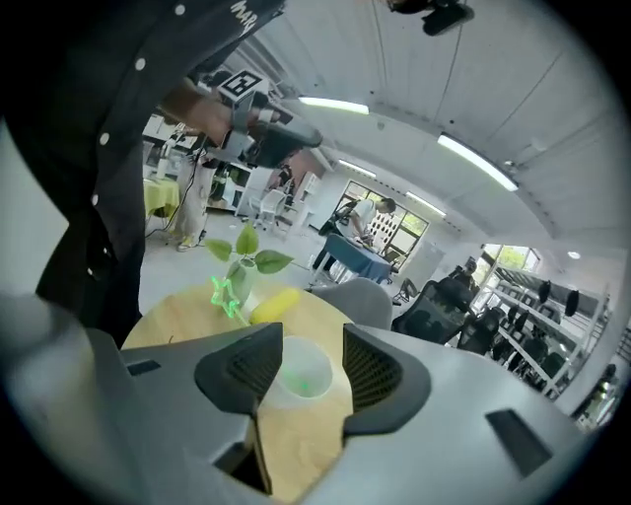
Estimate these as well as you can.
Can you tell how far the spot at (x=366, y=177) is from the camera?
around 521 cm

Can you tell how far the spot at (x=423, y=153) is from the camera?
around 210 cm

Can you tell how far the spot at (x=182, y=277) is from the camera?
around 118 cm

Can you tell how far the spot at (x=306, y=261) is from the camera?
around 299 cm

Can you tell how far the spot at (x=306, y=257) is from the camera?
around 318 cm

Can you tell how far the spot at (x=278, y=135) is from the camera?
around 20 cm

